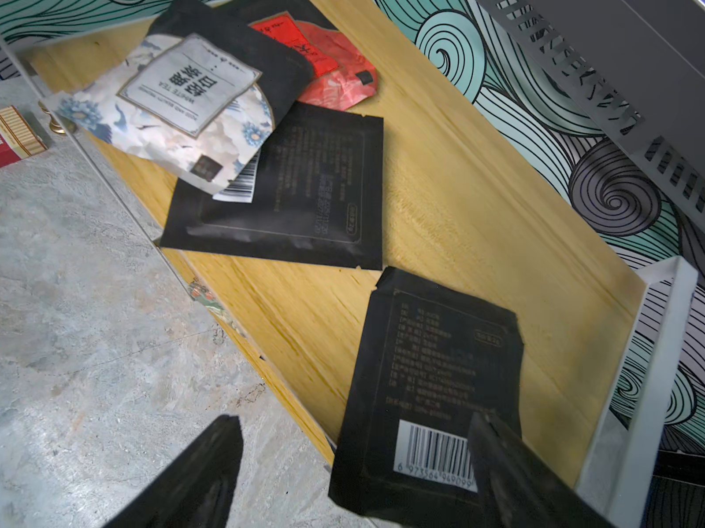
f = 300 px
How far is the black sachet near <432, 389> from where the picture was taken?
12.7 cm.
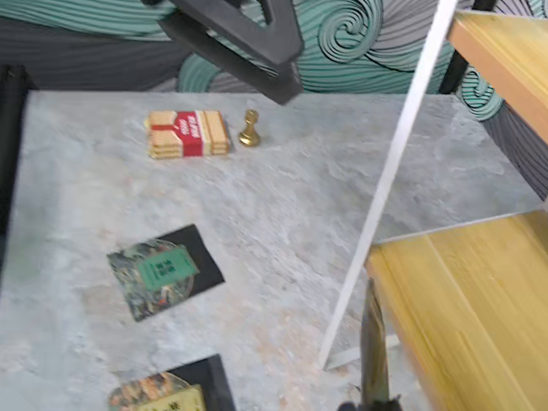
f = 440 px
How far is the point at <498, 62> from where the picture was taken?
17.3 cm.
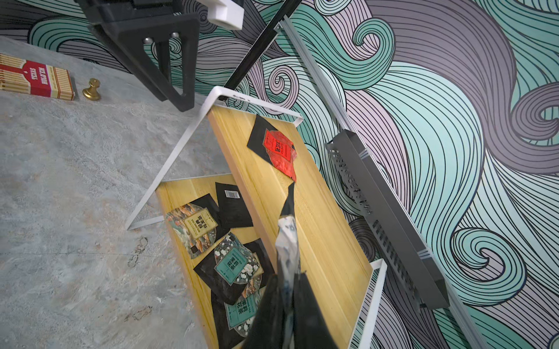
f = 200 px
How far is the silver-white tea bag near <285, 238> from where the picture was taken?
8.2 cm.
